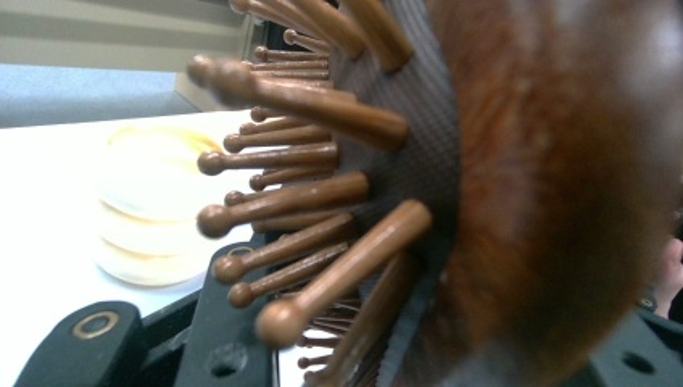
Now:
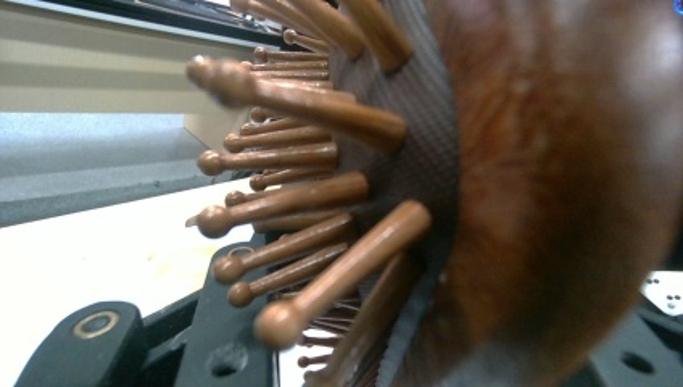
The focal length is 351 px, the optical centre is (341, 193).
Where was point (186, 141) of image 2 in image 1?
[177, 103]
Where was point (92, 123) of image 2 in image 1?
[81, 84]
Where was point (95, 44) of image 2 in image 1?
out of view
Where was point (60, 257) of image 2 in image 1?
[31, 156]
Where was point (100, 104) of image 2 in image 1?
[86, 58]
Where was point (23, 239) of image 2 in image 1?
out of view
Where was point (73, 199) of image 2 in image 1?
hidden
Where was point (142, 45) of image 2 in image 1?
out of view
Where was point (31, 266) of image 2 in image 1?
out of view
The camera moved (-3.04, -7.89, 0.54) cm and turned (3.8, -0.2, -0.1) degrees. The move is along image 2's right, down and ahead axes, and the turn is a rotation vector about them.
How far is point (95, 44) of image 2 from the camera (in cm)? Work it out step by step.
Same point in image 1: out of view, so can't triangulate
Depth ≈ 122.6 cm
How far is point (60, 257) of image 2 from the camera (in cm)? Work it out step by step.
Same point in image 1: (31, 156)
Lens distortion: small
Without the rotation = (31, 156) rotated by (-3.8, 0.2, 0.1) degrees = (35, 179)
Shift in y = 179 - 257 = -78 px
Pixels from centre = 179 - 193 = -14 px
Depth = (focal length × move down - pixels from centre × move ahead) / shift = (351 × (-7.89) - (-14) × 0.54) / (-78) = (-2769.39 - (-7.56)) / (-78) = -2761.83 / (-78) = 35.4 cm
